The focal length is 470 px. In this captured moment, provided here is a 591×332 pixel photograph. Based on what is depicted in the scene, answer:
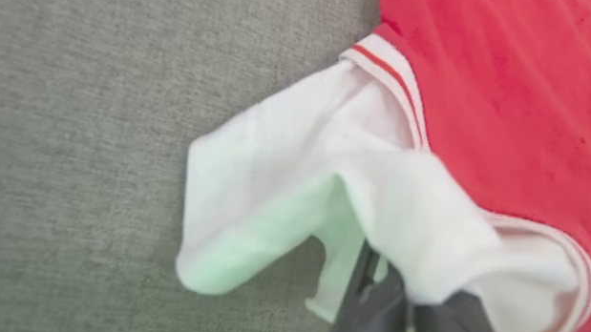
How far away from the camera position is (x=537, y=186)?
0.171 meters

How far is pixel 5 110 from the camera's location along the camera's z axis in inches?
5.31

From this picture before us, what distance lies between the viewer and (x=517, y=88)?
0.180 m

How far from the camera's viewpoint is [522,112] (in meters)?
0.179

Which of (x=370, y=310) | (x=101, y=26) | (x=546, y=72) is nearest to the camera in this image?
(x=370, y=310)

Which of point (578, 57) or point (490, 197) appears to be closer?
point (490, 197)

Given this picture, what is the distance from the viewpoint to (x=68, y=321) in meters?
0.128

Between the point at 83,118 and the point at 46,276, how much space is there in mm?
41

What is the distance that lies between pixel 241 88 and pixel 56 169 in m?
0.054

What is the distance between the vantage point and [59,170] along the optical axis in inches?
5.32

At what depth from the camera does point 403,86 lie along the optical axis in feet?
0.478

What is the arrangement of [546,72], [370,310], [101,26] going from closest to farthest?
[370,310] → [101,26] → [546,72]

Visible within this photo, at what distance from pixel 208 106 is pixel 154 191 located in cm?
3.0

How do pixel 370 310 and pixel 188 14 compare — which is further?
pixel 188 14

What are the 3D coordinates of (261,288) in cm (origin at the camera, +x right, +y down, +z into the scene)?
(-1.0, 3.6, 14.5)

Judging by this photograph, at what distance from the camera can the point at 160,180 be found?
0.142 meters

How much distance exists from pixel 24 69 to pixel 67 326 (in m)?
0.067

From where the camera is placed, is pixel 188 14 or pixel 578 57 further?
pixel 578 57

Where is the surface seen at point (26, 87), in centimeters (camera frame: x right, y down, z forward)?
(-6.8, -2.0, 13.8)

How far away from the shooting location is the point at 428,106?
0.157m

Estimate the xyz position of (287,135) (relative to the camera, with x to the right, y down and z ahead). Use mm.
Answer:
(-2, -8, 136)

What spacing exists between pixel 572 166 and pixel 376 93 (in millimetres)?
103

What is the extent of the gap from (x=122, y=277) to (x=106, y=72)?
5.6cm
